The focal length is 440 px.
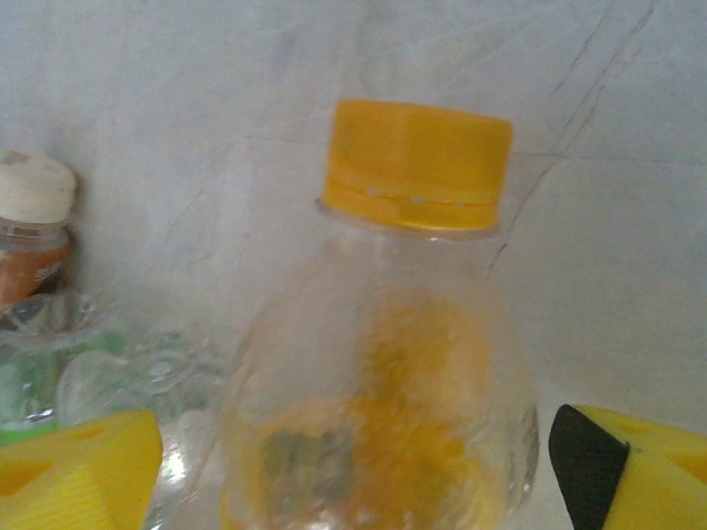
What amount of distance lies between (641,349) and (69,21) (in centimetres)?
20.7

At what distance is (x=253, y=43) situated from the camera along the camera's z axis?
12.2 centimetres

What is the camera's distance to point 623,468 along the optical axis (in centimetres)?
6.9

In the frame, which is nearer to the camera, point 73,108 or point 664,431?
point 664,431

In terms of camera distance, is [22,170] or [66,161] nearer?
[22,170]

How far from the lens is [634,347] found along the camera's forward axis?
9.4 cm

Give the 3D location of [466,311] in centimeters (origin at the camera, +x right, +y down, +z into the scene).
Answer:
(2.9, 1.1, 10.6)

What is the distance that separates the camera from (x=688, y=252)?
8.5 centimetres

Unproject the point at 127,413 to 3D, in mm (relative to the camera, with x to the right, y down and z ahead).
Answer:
(-45, 30, 87)

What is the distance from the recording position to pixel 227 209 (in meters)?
0.141

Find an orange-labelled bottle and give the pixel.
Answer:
[381,399]

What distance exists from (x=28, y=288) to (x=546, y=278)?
18.6 centimetres

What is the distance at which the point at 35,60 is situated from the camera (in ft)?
0.564

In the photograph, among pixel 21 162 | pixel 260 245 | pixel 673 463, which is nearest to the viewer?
pixel 673 463

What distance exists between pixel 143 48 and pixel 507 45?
0.117 metres

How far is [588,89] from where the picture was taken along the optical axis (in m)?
0.087

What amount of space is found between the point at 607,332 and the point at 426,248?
44 mm

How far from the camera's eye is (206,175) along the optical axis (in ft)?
0.467

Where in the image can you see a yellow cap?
(419, 165)
